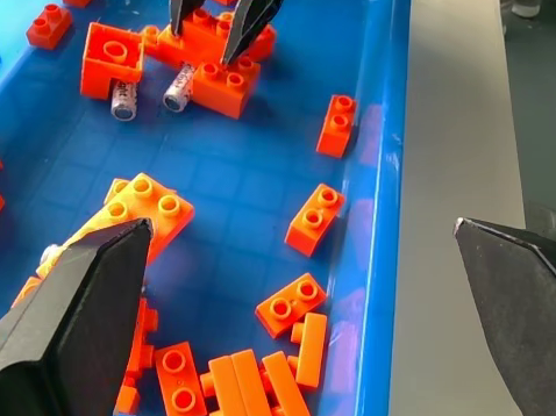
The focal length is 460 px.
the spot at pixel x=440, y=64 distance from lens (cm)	32.8
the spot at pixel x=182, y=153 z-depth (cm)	25.0
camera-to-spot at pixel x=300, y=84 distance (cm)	28.8
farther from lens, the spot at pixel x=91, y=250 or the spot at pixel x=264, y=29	spot at pixel x=264, y=29
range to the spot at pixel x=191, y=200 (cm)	23.7
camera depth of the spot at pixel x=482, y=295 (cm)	9.2
